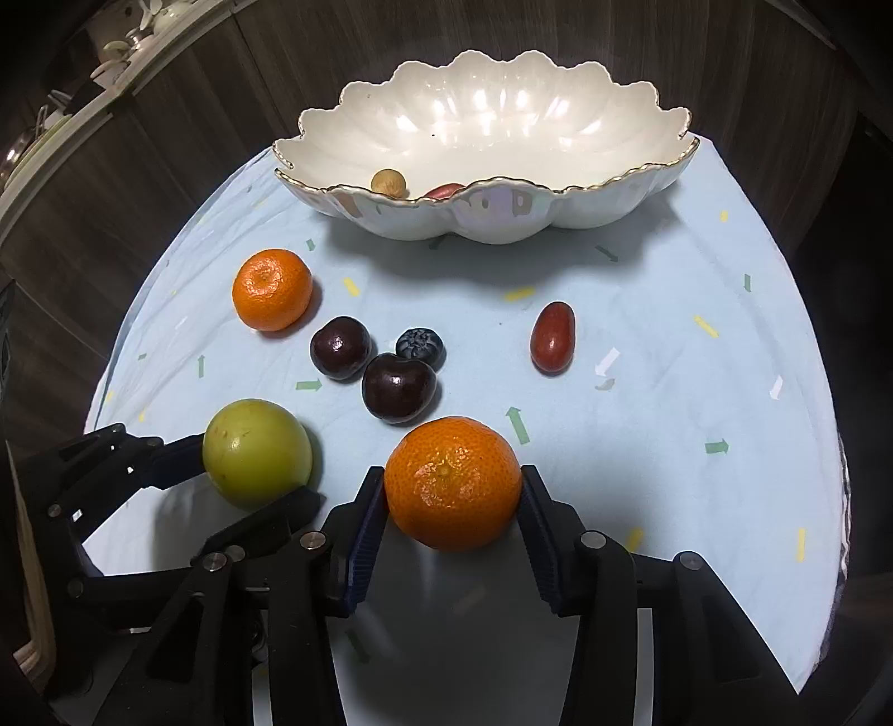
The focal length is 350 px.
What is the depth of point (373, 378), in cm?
13.3
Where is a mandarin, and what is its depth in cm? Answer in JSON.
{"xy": [452, 463], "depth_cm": 9.9}
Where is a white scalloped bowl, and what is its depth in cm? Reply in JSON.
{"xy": [502, 215], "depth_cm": 12.3}
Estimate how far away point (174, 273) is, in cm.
23.7
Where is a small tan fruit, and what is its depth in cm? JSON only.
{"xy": [387, 182], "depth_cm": 19.1}
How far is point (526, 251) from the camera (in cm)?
17.6
